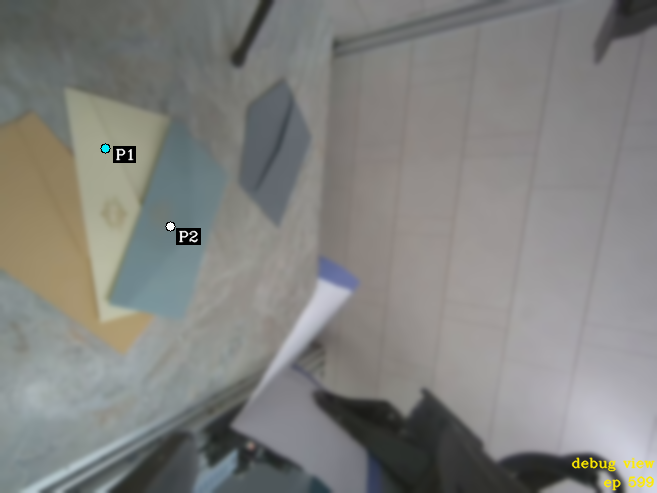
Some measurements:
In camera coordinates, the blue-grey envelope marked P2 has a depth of 38.1 cm.
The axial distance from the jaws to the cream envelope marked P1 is 26.9 cm.
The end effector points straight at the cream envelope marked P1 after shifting 22.3 cm left and 6.0 cm up.
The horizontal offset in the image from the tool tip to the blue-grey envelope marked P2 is 19.2 cm left.
